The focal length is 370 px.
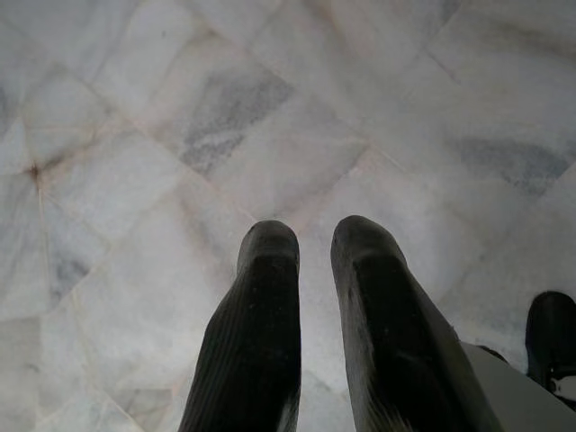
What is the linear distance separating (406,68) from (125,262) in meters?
0.625

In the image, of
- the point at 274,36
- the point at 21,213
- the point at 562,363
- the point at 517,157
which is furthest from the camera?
the point at 21,213

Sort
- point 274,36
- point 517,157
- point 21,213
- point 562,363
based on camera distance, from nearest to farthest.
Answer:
point 562,363 → point 517,157 → point 274,36 → point 21,213

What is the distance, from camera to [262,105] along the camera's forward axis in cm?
66.6

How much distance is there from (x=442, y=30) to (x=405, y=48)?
67mm

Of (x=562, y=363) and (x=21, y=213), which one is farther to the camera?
(x=21, y=213)

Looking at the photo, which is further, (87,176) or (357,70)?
(87,176)

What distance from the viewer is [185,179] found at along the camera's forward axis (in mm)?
688

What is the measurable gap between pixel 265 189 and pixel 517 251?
1.388ft

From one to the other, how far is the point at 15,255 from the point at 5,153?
0.225 metres

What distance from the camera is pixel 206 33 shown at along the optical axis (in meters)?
0.698

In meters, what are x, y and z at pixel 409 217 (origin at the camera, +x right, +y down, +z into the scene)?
(0.195, 0.004, 0.605)

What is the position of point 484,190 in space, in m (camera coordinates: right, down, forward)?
(0.312, -0.040, 0.587)

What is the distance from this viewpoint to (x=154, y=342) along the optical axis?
687 millimetres

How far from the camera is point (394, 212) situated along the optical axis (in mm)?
610

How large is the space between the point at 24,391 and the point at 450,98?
985mm

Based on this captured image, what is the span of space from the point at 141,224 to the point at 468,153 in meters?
0.598

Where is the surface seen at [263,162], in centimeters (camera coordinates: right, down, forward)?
(-5.0, -9.5, 66.0)

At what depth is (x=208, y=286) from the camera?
2.198 ft

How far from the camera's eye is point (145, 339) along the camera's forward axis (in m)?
0.691

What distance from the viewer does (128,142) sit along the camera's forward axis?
72.0cm

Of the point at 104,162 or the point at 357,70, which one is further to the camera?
the point at 104,162

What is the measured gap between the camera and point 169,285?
685mm
